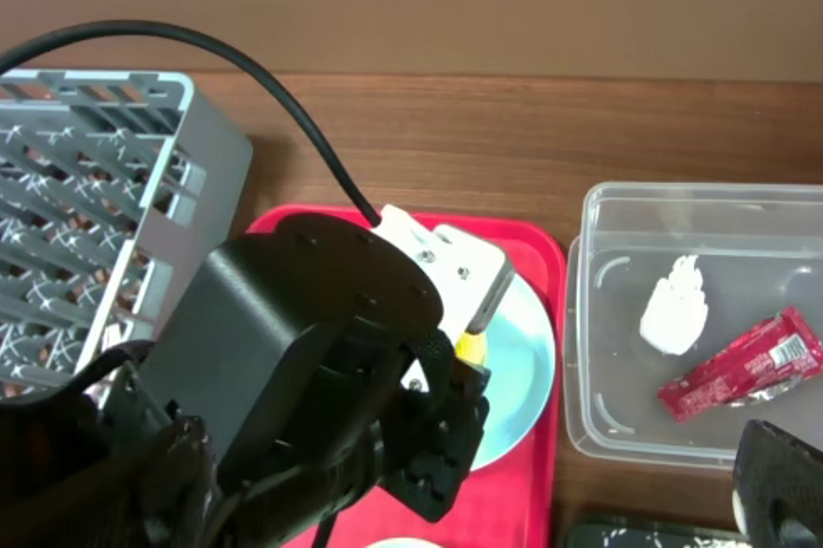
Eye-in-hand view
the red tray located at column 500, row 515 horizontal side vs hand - right
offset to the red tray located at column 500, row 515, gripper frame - right by 18 millimeters, down by 281 millimeters and forward by 213 millimeters
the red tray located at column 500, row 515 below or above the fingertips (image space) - below
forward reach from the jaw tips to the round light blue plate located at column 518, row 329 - 313 millimeters
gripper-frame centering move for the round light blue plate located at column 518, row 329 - right by 35 millimeters and down by 182 millimeters
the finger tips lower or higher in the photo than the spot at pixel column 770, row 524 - higher
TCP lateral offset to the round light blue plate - right by 35 millimeters
